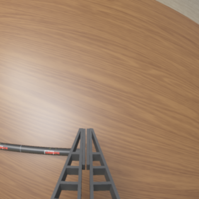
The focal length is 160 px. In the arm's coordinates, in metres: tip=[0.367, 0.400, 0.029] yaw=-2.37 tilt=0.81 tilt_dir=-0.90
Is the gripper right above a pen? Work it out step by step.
Pen: at (26, 148)
Where the gripper would land if lowered straight down: (81, 134)
Gap right in the image ≈ -0.067 m
Gap up in the image ≈ -0.020 m
Image right, in the arm's axes = (cos(yaw), sin(yaw)) = (cos(-2.37), sin(-2.37)) = (-0.717, -0.697)
Image up, in the arm's axes = (-sin(yaw), cos(yaw)) = (0.697, -0.717)
Move = gap right × image right + gap up × image up = -0.067 × (-0.717, -0.697) + (-0.020) × (0.697, -0.717) = (0.034, 0.061) m
New position = tip + move = (0.367, 0.400) + (0.034, 0.061) = (0.401, 0.461) m
Distance to move = √(0.034² + 0.061²) = 0.070 m
Lined up (within 0.02 m)? 0.070 ≥ 0.02, so no
